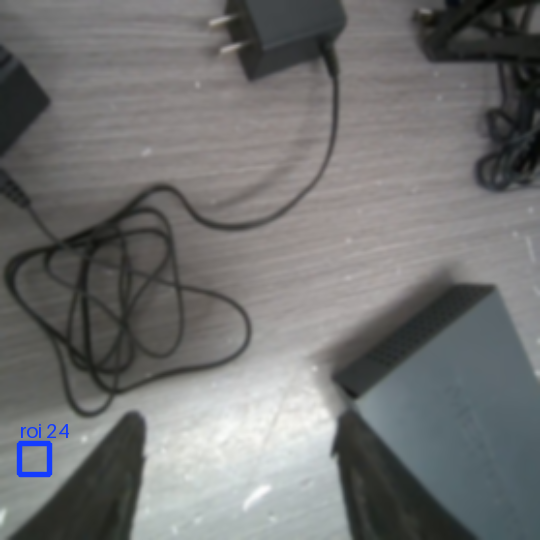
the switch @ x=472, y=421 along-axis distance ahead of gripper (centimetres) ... 4.2
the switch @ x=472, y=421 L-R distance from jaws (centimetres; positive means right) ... +12.3
